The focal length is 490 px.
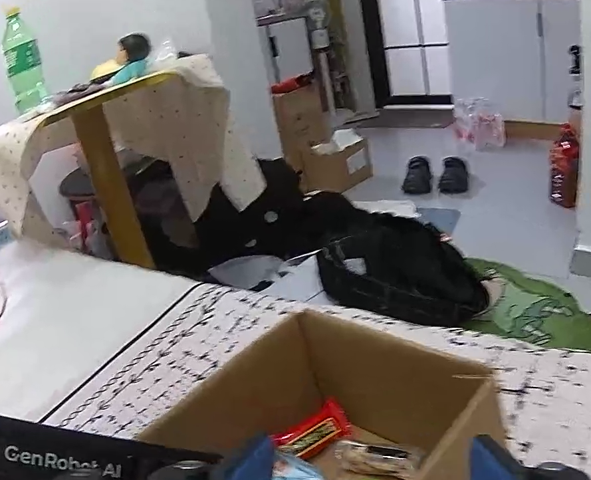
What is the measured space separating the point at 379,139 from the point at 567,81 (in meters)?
1.01

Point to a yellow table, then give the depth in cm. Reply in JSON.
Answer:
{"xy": [104, 184], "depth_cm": 103.0}

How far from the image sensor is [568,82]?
1.98 m

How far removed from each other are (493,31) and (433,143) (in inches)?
25.54

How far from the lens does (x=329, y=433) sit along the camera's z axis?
1.063 feet

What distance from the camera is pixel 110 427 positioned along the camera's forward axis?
408mm

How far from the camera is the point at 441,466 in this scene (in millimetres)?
196

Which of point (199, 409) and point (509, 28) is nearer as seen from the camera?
point (199, 409)

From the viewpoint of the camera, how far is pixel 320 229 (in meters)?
1.52

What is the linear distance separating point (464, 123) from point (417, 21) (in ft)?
3.16

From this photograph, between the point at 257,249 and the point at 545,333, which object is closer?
the point at 545,333

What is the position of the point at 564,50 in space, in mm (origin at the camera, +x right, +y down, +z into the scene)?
(1171, -920, 1923)

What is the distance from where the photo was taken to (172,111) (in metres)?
1.20

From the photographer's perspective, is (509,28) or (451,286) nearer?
(451,286)

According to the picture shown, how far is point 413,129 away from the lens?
104.07 inches

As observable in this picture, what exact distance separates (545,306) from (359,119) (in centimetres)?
216.8

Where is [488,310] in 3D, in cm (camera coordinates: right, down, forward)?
(46.4, 16.4, 112.9)

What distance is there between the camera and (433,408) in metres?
0.28
